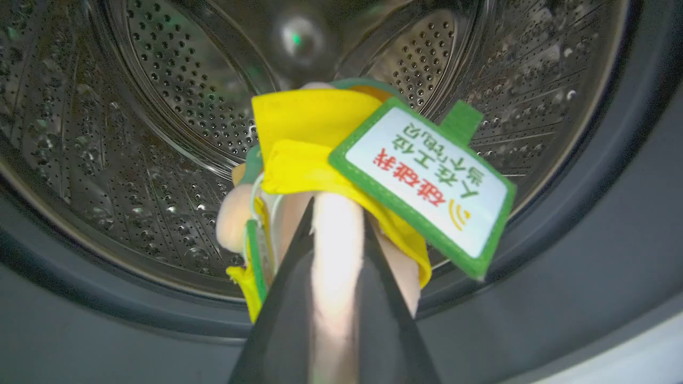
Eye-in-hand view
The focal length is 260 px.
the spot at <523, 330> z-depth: 0.142 m.
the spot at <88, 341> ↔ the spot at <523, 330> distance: 0.237 m.
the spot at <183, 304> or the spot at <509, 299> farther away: The spot at <183, 304>.
